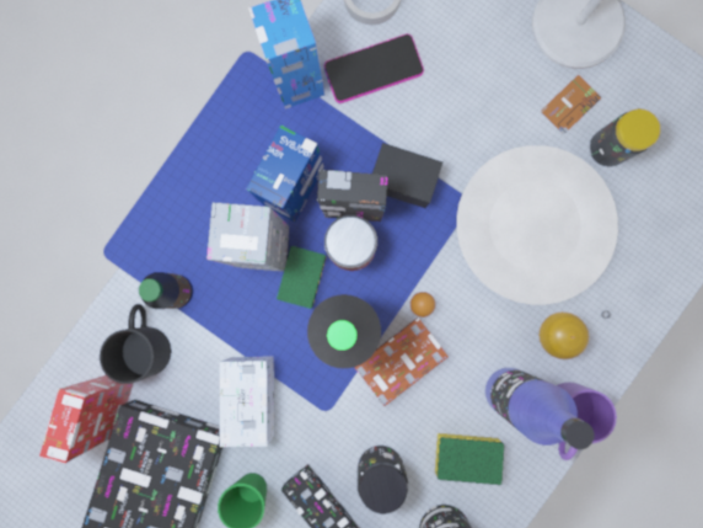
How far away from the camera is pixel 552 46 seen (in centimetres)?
95.1

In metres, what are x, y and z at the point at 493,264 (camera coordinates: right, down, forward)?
(0.220, 0.000, 0.939)

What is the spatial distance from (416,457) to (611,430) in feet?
0.938

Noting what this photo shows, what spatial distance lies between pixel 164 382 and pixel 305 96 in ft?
1.638

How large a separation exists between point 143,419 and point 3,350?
38.69 inches

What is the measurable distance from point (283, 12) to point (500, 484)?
72.7 cm

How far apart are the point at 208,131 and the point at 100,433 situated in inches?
19.14

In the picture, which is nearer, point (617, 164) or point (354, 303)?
point (354, 303)

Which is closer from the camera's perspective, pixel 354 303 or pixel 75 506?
pixel 354 303

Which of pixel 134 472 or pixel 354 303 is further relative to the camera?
pixel 134 472

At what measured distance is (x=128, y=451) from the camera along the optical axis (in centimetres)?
88.2

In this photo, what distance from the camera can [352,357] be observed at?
68.7cm

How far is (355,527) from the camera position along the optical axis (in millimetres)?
907

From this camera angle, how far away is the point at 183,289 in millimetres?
900

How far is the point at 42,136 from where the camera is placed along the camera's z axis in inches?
65.50

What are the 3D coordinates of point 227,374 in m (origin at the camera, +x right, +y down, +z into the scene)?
(-0.178, 0.160, 0.871)

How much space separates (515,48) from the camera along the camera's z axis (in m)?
0.970

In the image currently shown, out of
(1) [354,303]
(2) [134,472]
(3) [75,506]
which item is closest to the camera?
(1) [354,303]

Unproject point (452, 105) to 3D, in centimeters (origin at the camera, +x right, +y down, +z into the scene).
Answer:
(16.2, -25.3, 96.6)

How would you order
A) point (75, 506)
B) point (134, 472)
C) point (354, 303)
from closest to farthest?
point (354, 303), point (134, 472), point (75, 506)

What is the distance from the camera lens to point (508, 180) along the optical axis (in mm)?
949

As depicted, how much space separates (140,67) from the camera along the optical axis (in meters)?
1.671

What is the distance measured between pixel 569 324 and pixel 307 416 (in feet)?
1.371
